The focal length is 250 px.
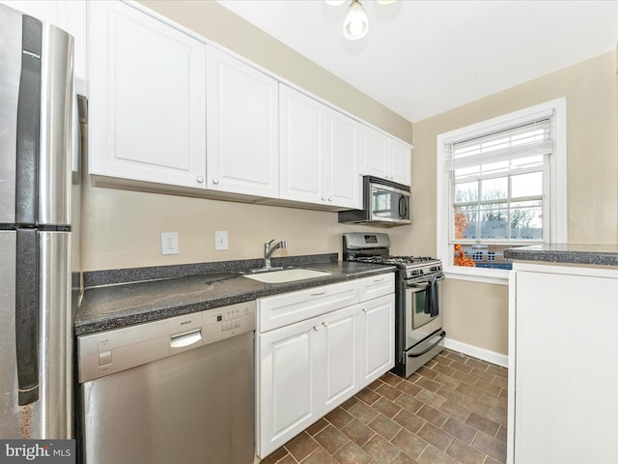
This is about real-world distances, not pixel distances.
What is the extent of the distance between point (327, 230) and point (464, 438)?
1775 mm

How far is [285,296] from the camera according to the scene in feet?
4.40

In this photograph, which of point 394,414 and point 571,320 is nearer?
point 571,320

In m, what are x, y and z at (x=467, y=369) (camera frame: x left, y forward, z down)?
(-1.46, 2.29, 1.26)

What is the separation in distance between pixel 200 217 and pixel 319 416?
57.2 inches

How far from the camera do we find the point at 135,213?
55.8 inches

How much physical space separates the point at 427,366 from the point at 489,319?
2.56 ft

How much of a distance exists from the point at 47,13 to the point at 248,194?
3.49 ft

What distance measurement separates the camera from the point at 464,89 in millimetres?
2422

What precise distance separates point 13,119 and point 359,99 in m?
2.54

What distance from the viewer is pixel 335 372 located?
163 centimetres

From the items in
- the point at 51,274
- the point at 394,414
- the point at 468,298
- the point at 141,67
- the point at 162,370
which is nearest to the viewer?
the point at 51,274

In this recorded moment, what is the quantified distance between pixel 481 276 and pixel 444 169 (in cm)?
120

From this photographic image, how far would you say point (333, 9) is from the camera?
5.30 feet

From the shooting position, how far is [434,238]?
2.82m

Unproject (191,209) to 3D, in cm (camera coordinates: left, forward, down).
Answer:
(76, 162, -15)

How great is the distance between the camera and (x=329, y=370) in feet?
5.21

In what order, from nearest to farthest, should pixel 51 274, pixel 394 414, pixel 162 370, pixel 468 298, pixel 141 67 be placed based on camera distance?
pixel 51 274, pixel 162 370, pixel 141 67, pixel 394 414, pixel 468 298

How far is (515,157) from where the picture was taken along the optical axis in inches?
93.0

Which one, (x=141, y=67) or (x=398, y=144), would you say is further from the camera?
(x=398, y=144)

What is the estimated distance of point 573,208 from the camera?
203 centimetres

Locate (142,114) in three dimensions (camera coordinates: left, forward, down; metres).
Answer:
(0.79, 1.18, -0.56)
